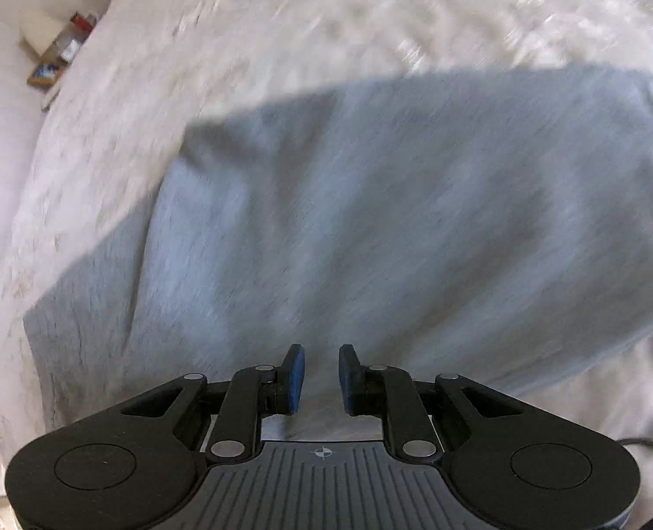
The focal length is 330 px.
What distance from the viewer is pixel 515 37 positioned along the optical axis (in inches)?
6.49

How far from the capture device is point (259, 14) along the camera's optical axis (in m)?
0.271

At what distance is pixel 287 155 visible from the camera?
0.190 metres

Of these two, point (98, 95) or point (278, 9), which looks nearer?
point (278, 9)

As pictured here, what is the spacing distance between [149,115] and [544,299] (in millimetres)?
369

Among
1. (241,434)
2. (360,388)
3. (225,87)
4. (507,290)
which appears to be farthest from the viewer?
(225,87)

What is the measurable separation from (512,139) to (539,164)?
21mm

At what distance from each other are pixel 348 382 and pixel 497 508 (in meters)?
0.066

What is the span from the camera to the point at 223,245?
7.52 inches

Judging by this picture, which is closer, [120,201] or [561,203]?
[561,203]

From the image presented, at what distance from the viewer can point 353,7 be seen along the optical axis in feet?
0.736

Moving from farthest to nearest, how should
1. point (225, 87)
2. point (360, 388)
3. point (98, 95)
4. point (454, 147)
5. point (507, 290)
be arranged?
1. point (98, 95)
2. point (225, 87)
3. point (454, 147)
4. point (507, 290)
5. point (360, 388)

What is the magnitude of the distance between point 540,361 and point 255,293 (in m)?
0.150

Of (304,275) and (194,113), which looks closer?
(304,275)

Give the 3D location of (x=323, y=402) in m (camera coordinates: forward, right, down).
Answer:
(0.147, -0.001, 0.066)

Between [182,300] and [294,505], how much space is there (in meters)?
0.170

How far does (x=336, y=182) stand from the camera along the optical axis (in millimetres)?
174

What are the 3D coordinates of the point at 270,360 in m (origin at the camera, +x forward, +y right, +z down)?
(0.163, -0.029, 0.050)

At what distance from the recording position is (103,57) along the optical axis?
0.448 metres

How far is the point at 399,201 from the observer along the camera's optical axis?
0.526 feet

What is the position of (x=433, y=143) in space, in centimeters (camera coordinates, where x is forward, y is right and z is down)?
(16.4, 5.9, -6.7)

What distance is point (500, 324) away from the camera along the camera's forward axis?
0.416 ft

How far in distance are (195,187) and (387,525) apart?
0.221 m
